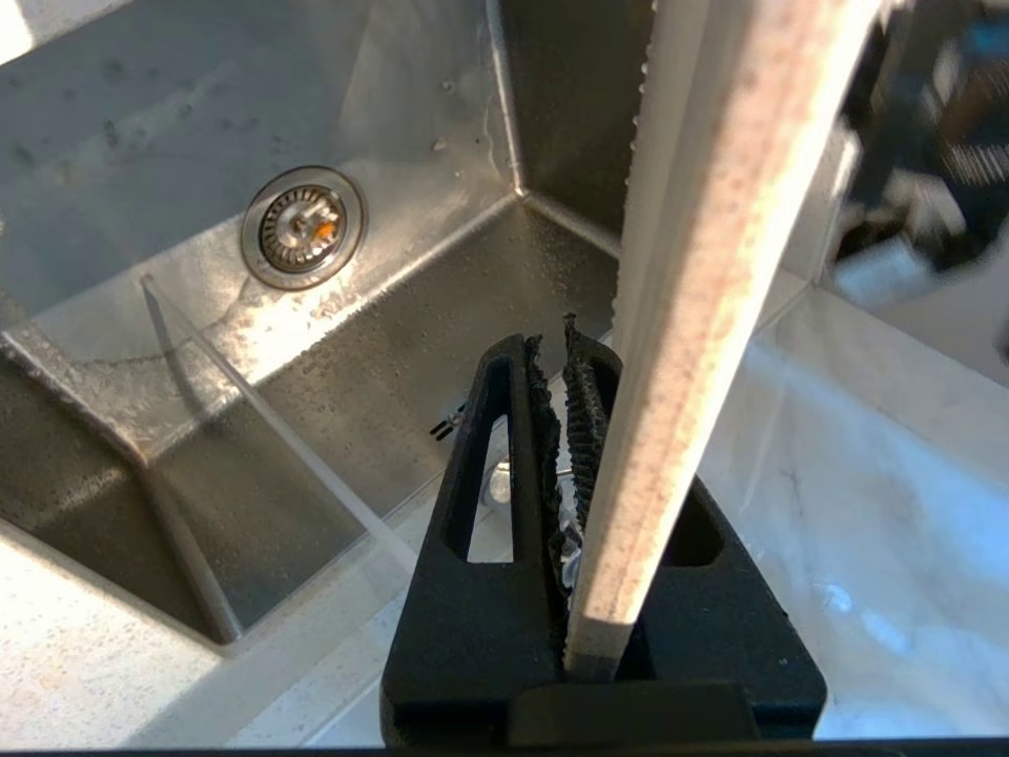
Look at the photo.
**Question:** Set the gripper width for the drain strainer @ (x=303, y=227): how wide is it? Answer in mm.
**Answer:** Best guess: 118 mm.

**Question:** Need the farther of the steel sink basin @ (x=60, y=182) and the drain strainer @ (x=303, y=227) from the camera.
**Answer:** The drain strainer is the farther one.

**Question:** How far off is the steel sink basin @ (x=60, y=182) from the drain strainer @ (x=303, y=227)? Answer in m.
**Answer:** I get 0.193 m.

